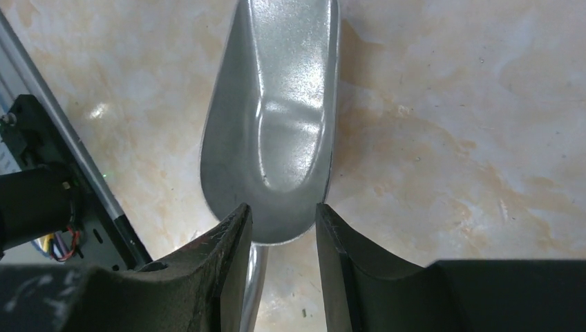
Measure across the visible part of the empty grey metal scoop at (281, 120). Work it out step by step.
Physical size: about 7.4 cm
Edges: (207, 114), (334, 125)
Apparent size = sqrt((334 - 207)^2 + (125 - 114)^2) = 127 px
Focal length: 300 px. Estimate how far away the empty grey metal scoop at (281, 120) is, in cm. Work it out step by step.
Distance = focal length * physical size / apparent size = 300 * 7.4 / 127 = 17.5 cm
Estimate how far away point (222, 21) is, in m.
0.196
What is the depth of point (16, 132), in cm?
28.9
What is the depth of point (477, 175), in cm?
15.8
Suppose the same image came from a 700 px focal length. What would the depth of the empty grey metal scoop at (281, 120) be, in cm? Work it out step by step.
Distance = focal length * physical size / apparent size = 700 * 7.4 / 127 = 40.8 cm
